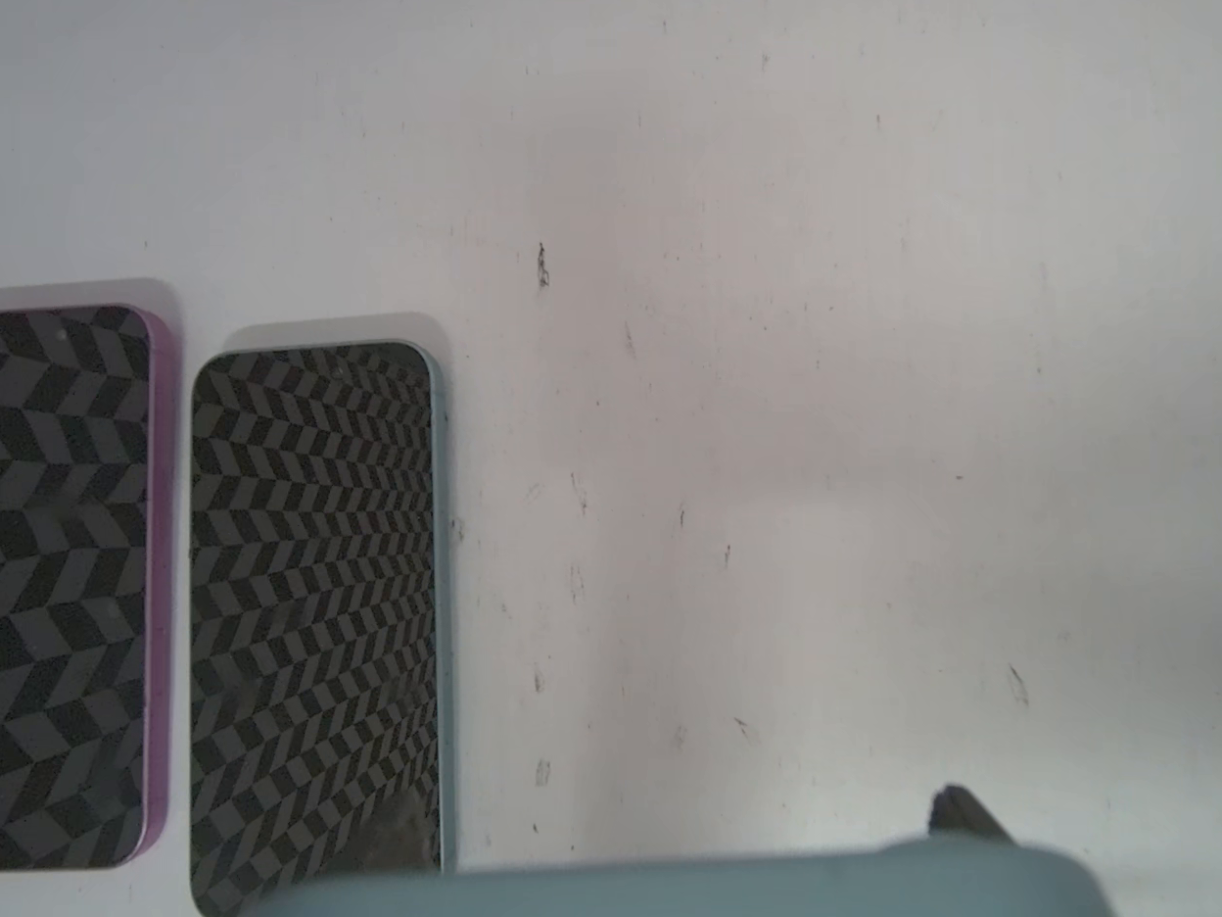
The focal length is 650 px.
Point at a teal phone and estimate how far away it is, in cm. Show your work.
Location: (312, 612)
Edges: (190, 634), (439, 634)
Span in pixels = 439 - 190 = 249 px
Physical span ~ 7.2 cm
Distance = focal length * physical span / span in pixels = 650 * 7.2 / 249 = 18.8 cm
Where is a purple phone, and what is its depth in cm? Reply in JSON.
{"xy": [33, 583], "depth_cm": 18.9}
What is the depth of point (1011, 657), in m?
0.182
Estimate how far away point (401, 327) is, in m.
0.201
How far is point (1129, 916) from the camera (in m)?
0.174
